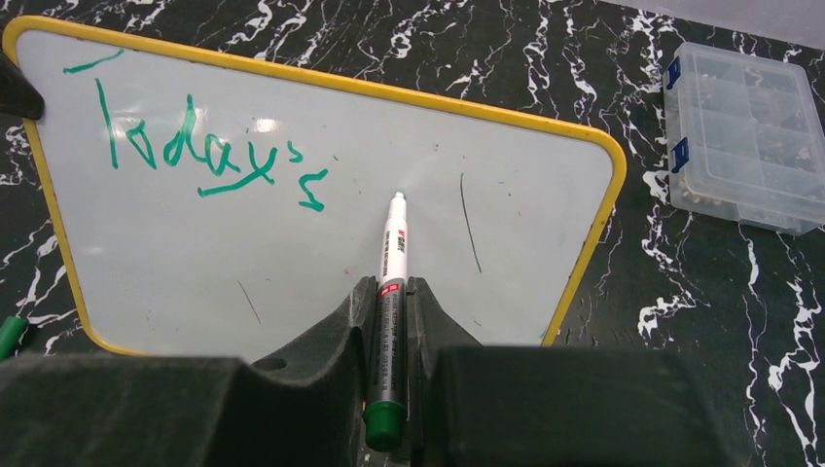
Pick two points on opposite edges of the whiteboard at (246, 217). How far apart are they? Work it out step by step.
Actual span: about 29.2 cm
Endpoints: (40, 176), (576, 283)
Span in pixels = sqrt((576 - 40)^2 + (283 - 176)^2) = 547 px
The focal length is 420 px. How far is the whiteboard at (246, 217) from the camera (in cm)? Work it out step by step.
Distance from the camera = focal length * actual span / span in pixels = 420 * 29.2 / 547 = 22.4 cm
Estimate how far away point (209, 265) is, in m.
0.241
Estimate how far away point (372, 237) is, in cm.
21.8
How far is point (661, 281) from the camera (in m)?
0.371
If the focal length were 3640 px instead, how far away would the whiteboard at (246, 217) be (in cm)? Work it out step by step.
Distance from the camera = focal length * actual span / span in pixels = 3640 * 29.2 / 547 = 194.3 cm
